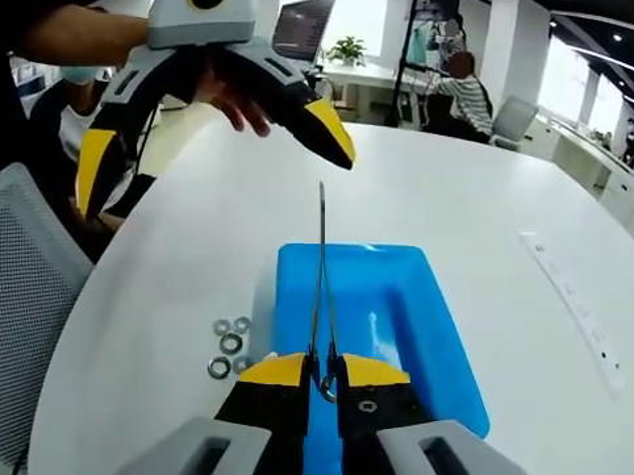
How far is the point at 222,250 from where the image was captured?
286mm

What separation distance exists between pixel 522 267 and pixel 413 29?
184.8 cm

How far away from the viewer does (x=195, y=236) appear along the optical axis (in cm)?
29.9

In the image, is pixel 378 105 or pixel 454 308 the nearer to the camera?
pixel 454 308

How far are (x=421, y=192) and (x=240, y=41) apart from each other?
0.35 metres

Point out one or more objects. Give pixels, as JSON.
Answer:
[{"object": "tweezers", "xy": [321, 279]}]

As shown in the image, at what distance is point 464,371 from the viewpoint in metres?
0.14

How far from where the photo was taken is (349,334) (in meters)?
0.22

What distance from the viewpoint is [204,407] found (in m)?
0.16

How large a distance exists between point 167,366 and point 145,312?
0.06 meters

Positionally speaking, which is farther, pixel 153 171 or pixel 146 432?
pixel 153 171

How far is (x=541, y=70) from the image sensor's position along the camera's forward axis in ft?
8.18

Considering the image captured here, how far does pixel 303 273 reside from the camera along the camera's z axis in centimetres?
23.3

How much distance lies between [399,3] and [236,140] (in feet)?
13.80

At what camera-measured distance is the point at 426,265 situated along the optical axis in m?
0.21

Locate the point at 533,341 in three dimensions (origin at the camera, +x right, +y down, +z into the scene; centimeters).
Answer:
(22.2, 11.0, 20.8)

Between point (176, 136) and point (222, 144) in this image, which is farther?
point (176, 136)

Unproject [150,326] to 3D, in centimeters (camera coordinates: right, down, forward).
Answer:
(-14.6, 7.9, 20.3)
